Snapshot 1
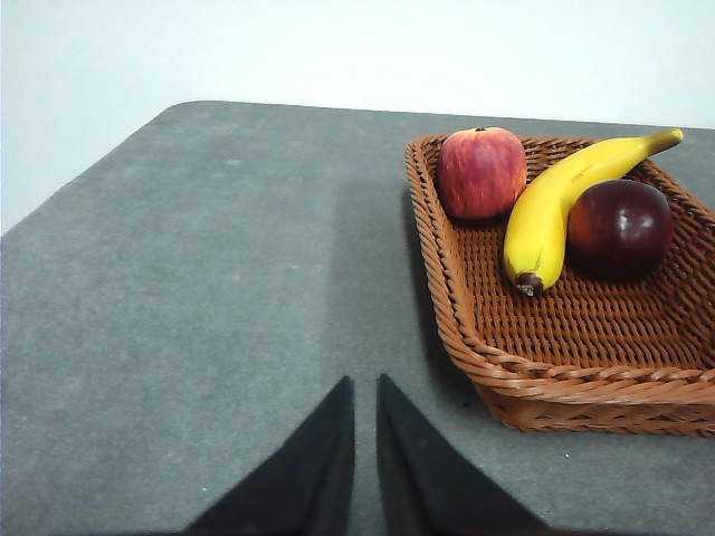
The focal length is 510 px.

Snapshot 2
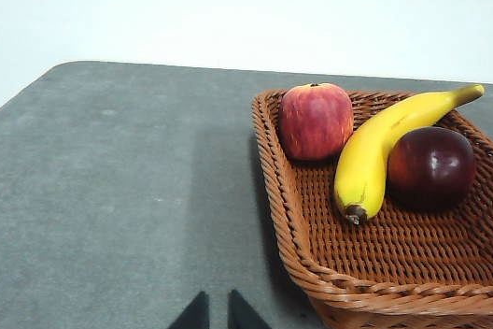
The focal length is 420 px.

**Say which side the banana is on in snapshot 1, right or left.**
right

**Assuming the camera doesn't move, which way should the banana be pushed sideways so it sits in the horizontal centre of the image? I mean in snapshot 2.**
left

